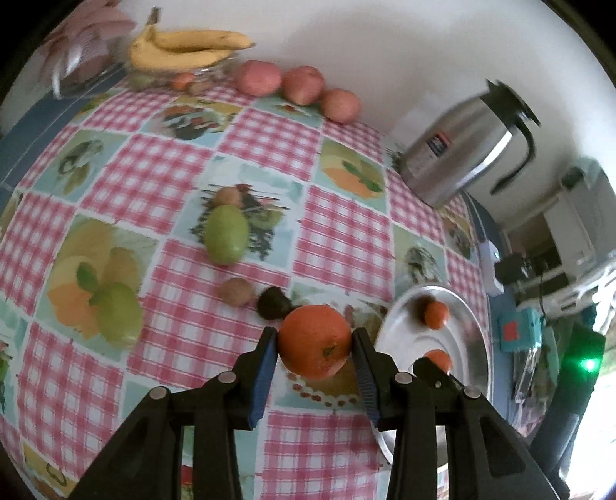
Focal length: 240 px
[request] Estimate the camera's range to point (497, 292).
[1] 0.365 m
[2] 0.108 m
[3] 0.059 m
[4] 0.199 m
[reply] 1
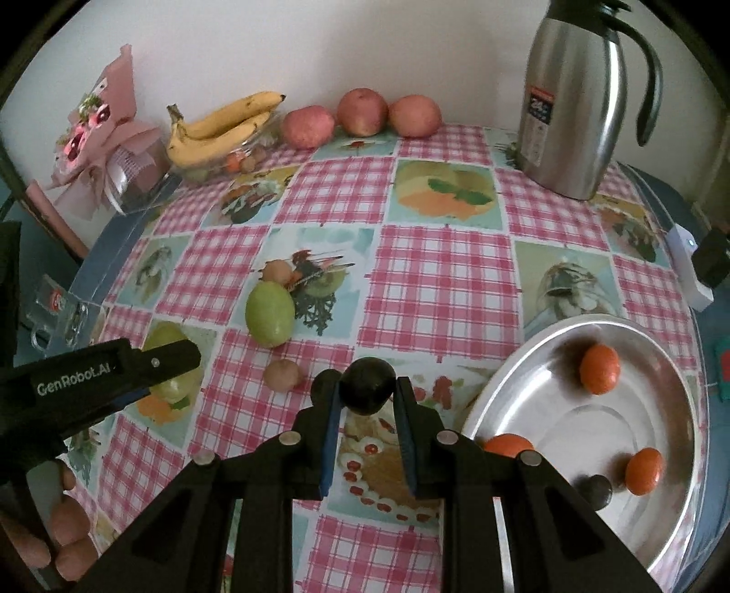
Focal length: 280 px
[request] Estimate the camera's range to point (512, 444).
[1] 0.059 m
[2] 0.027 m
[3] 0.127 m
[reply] 3
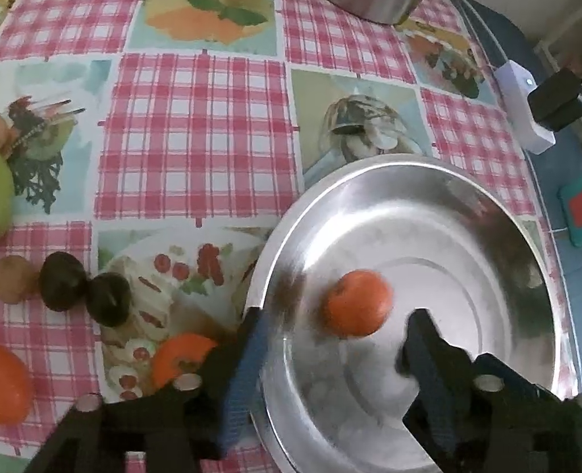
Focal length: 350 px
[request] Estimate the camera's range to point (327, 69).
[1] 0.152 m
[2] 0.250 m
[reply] 2
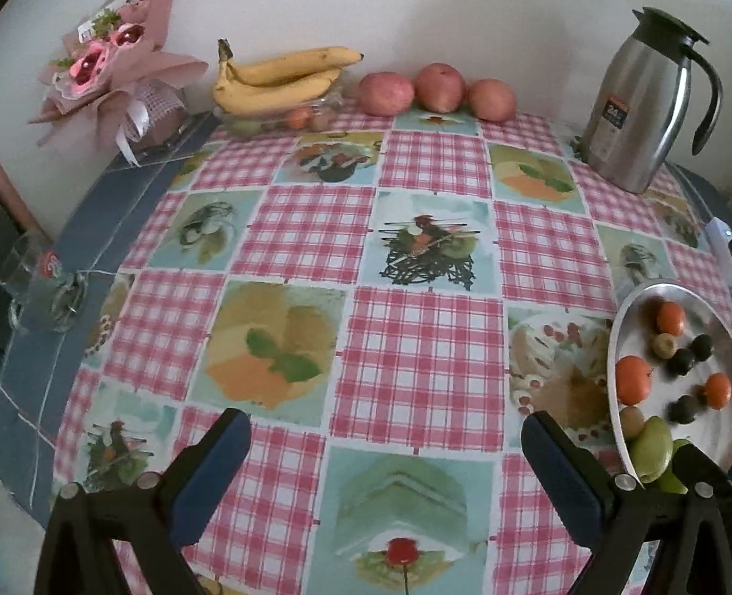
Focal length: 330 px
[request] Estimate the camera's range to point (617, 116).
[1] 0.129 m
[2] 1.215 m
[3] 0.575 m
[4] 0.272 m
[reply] 4
